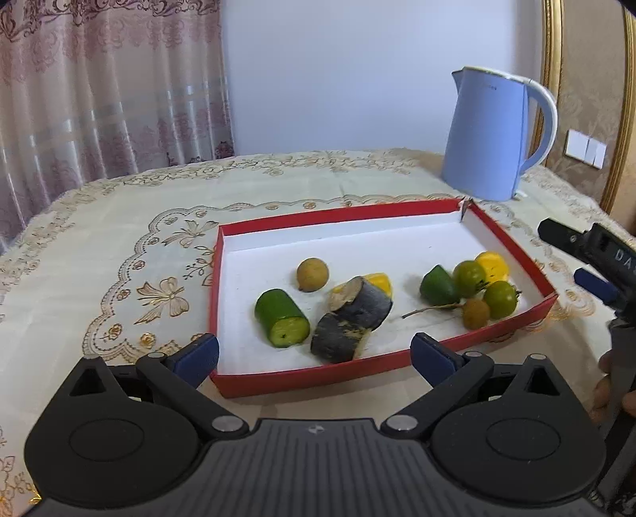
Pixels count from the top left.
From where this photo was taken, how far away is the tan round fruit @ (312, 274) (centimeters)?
26.3 centimeters.
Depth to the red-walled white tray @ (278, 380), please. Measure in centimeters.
The camera is 18.3 centimeters from the red-walled white tray @ (278, 380).
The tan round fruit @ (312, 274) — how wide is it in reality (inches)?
Close to 1.2 inches.
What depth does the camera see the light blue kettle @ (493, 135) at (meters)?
Depth: 0.395 meters.
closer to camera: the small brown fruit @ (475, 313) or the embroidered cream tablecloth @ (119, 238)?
The small brown fruit is closer to the camera.
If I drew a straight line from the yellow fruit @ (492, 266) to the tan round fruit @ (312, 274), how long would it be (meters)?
roughly 0.186 meters
